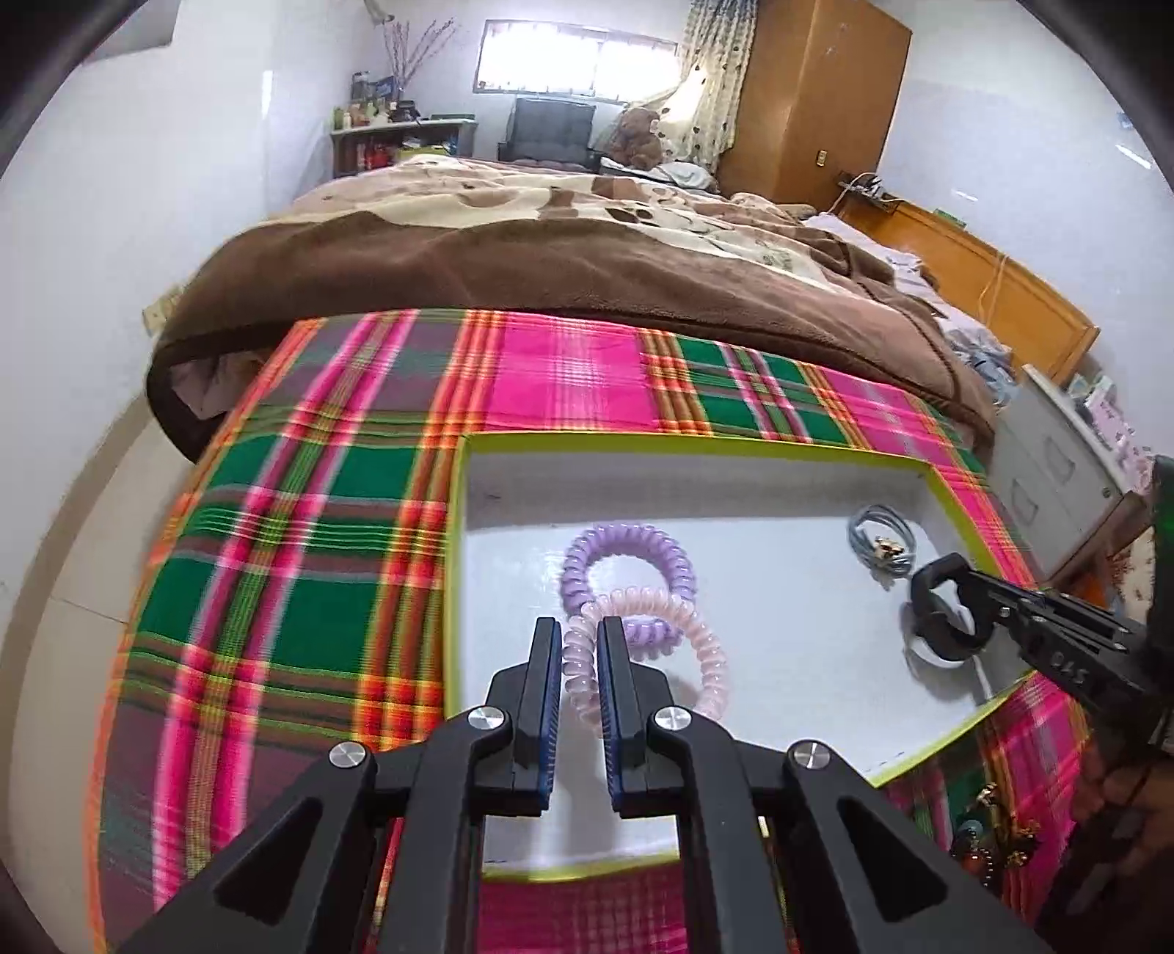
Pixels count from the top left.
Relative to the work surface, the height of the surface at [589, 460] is 20 millimeters.
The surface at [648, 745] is 66 millimeters above the work surface.
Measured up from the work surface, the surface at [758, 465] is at 20 millimeters.
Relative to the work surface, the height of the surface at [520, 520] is 0 millimeters.
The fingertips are 26 millimeters off the work surface.
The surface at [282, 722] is 0 millimeters above the work surface.
